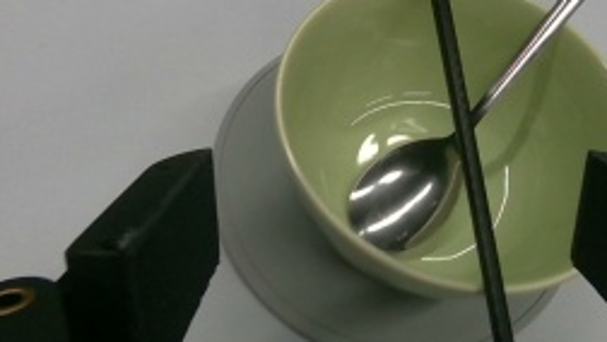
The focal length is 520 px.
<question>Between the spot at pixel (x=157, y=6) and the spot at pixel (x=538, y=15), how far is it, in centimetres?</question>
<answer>18.4 centimetres</answer>
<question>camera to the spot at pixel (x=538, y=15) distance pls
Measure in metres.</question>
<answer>0.193 metres</answer>
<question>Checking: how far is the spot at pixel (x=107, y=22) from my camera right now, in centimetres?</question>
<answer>26.4 centimetres</answer>
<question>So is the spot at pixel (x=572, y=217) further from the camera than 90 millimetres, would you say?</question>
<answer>yes</answer>
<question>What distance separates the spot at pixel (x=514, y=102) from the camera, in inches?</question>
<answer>8.3 inches</answer>
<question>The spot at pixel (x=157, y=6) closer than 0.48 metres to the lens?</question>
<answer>yes</answer>
